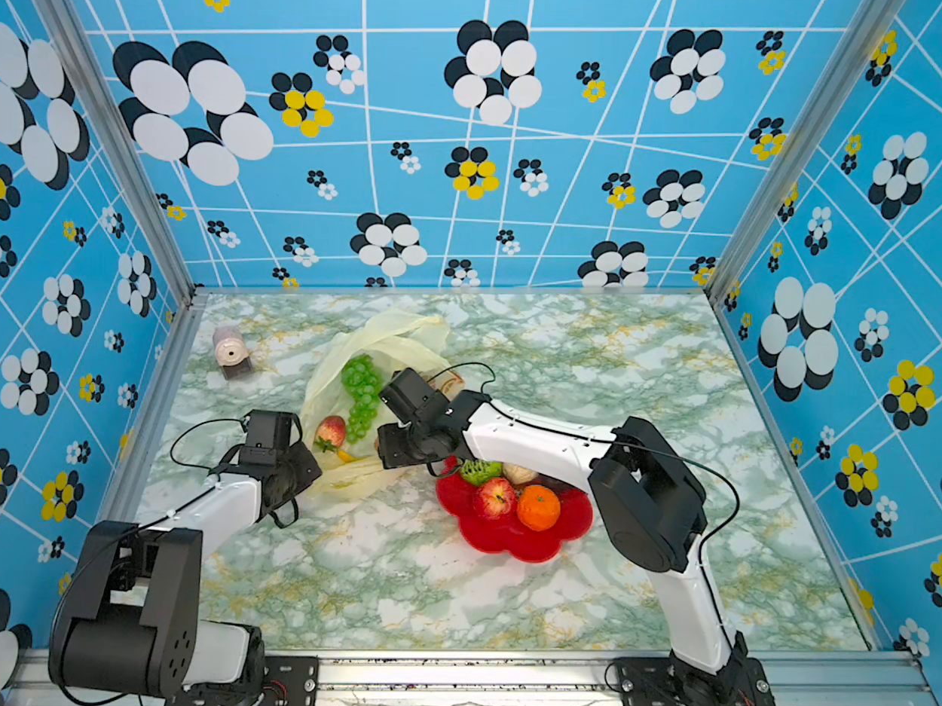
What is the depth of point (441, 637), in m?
0.795
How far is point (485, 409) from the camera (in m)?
0.674
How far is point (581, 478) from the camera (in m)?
0.563
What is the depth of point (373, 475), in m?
0.882
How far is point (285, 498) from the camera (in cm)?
84.4
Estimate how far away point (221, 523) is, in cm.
56.8
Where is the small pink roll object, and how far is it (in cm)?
(230, 346), 102.2 cm
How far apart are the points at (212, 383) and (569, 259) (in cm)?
78.8
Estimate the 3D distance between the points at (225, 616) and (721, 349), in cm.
102.9
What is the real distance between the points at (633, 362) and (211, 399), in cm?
82.6
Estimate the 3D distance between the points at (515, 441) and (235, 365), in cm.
62.1
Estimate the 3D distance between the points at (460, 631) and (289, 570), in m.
0.272
